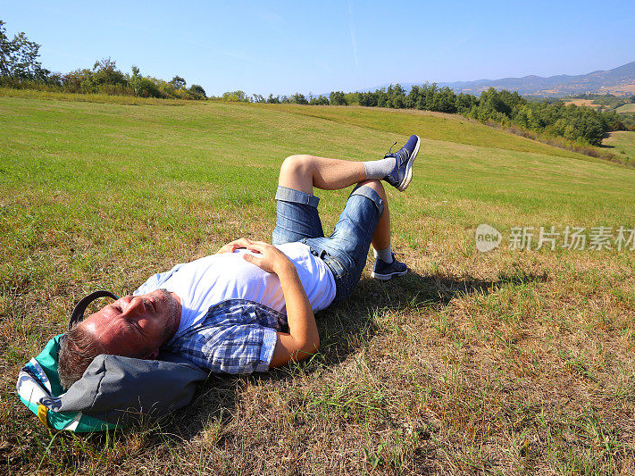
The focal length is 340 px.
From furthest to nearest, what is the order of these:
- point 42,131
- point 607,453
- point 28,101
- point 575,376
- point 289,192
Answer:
point 28,101, point 42,131, point 289,192, point 575,376, point 607,453

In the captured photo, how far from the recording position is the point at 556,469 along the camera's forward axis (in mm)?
1721

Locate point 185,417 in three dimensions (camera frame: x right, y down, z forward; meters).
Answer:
(-0.82, 1.11, 2.09)

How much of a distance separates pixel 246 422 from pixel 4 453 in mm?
1253

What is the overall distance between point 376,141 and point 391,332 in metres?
36.5

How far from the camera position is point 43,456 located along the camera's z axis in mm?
1729

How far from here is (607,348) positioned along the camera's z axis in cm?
269

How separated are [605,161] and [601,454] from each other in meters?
59.3

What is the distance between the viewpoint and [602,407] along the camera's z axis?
2.12 m

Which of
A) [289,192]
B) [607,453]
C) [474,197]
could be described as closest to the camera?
[607,453]

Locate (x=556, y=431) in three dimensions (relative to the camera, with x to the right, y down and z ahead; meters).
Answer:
(1.36, 1.10, 1.92)

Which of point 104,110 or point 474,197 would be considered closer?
point 474,197

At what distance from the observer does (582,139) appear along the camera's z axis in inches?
2800

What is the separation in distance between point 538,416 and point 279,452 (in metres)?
1.54

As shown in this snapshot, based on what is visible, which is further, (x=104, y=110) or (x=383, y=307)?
(x=104, y=110)

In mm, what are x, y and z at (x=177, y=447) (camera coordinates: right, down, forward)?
(-785, 1173, 1882)

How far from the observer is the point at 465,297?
3407mm

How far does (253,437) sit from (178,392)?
20.2 inches

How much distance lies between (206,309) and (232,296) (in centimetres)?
19

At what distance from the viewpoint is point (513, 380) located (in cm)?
234

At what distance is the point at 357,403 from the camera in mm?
2157

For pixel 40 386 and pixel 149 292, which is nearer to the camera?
pixel 40 386

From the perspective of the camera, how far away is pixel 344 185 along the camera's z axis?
3.41 m
